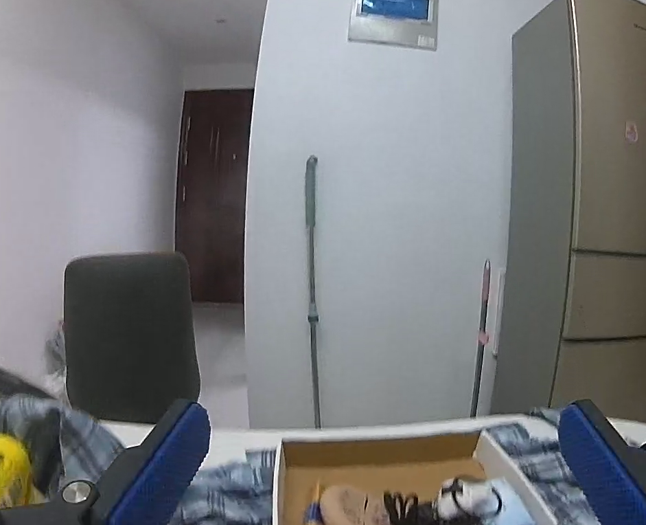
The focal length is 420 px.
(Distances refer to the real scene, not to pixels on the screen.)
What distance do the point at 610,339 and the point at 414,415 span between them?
818 mm

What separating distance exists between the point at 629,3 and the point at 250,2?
8.040 ft

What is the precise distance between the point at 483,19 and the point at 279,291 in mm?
1295

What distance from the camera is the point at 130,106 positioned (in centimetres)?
286.6

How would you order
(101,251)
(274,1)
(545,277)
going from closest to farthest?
(545,277), (274,1), (101,251)

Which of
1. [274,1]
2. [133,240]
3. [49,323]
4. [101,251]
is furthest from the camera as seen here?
[133,240]

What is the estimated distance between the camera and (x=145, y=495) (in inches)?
2.99

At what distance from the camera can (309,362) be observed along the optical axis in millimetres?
1520

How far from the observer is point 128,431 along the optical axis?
496 millimetres

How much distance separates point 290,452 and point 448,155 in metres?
1.255

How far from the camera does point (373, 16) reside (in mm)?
1366

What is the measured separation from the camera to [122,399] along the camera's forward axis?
3.410 feet

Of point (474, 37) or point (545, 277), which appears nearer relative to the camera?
point (545, 277)

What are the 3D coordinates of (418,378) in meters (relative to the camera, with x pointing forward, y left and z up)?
(1.528, -0.356, -0.442)

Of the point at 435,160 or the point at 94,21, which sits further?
the point at 94,21

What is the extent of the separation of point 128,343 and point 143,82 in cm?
278.1

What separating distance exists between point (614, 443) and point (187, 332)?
1.170 meters

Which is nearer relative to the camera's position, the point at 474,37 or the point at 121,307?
the point at 121,307

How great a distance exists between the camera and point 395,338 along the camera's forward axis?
4.952ft

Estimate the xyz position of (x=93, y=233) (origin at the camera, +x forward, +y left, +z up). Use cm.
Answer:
(253.2, 155.5, 20.5)

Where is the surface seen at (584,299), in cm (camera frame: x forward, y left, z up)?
(98.0, -70.2, -9.6)

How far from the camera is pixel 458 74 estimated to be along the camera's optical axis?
1388mm

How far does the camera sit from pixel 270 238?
1471 mm
